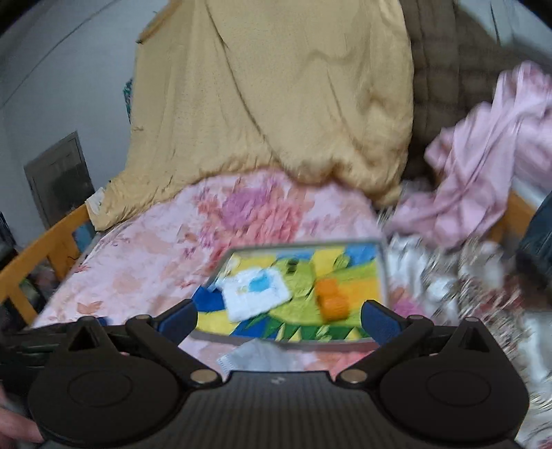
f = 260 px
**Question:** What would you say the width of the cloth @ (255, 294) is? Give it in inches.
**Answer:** 4.9 inches

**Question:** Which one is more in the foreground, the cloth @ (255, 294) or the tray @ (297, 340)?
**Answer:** the tray

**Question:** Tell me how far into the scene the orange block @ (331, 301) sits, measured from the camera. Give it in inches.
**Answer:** 15.5 inches

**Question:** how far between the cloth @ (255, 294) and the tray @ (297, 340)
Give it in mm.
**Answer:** 128 millimetres

